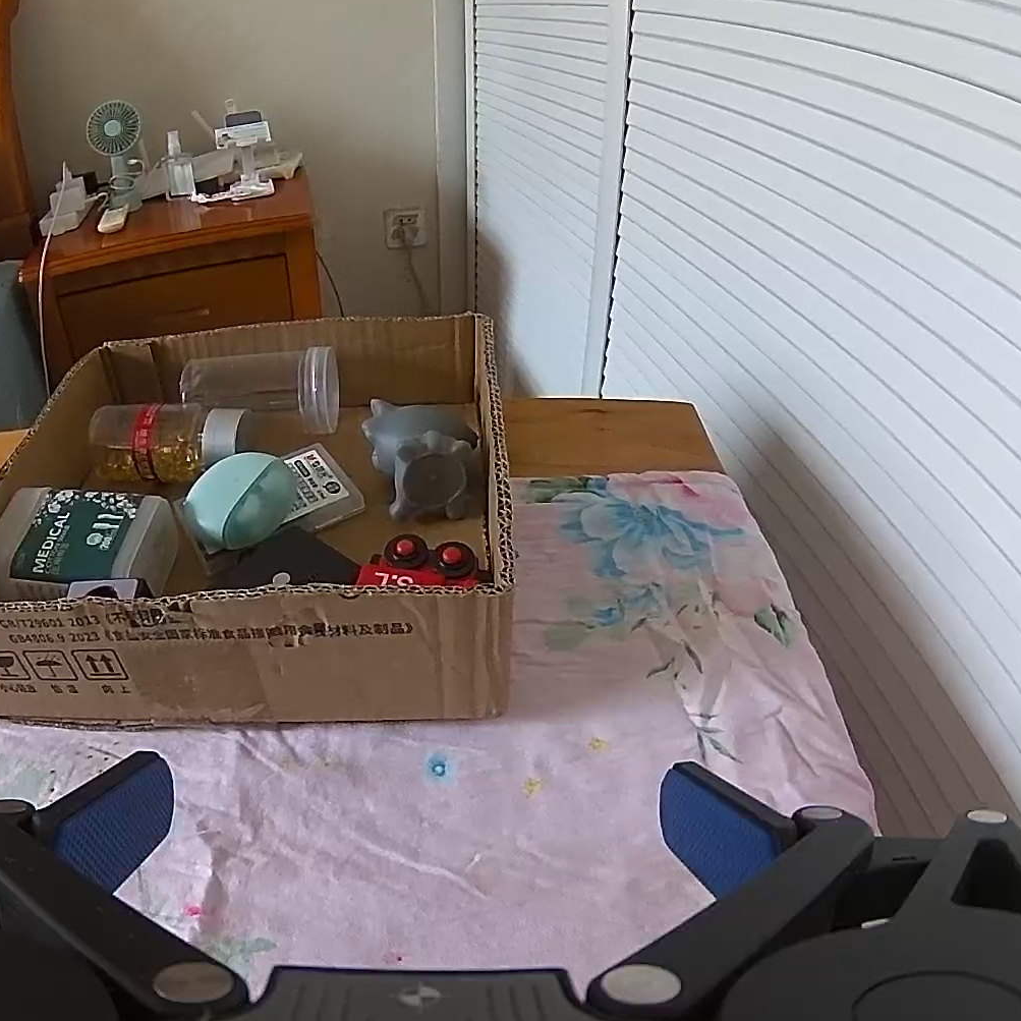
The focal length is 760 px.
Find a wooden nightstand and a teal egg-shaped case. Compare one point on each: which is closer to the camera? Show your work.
Wooden nightstand: at (181, 268), depth ≈ 103.9 cm
Teal egg-shaped case: at (242, 499), depth ≈ 34.6 cm
Compare the depths: 34.6 < 103.9
Closer: teal egg-shaped case
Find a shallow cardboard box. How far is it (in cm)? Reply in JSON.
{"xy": [242, 665], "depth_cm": 28.3}
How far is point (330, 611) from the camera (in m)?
0.26
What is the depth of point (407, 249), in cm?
147.3
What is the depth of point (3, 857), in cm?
7.2
